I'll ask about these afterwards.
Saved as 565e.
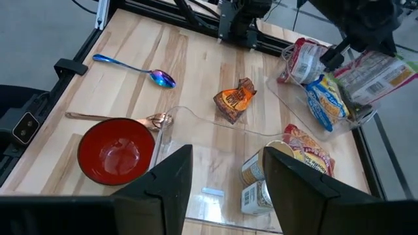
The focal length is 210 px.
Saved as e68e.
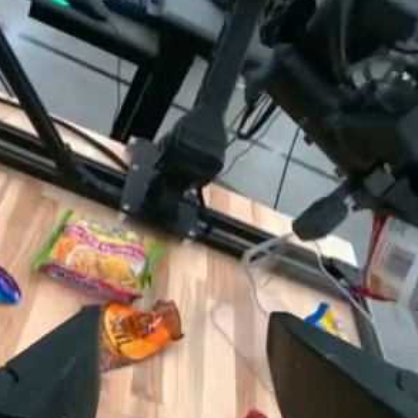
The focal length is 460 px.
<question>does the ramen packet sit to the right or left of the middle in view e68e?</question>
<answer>left</answer>
